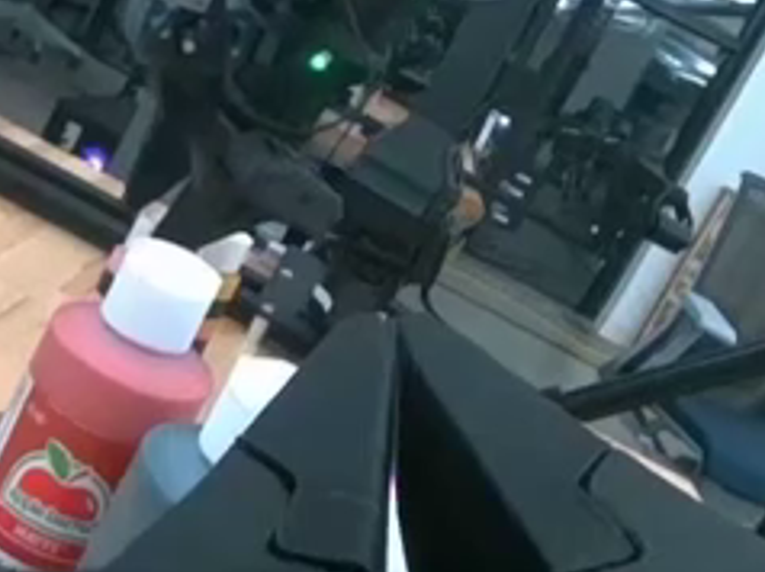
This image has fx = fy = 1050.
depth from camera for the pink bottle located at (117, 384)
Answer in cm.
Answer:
26.2 cm
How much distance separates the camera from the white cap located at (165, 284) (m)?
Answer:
0.274 m
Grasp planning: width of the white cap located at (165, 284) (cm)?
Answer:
2.5 cm
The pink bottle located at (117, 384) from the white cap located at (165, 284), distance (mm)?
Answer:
29 mm
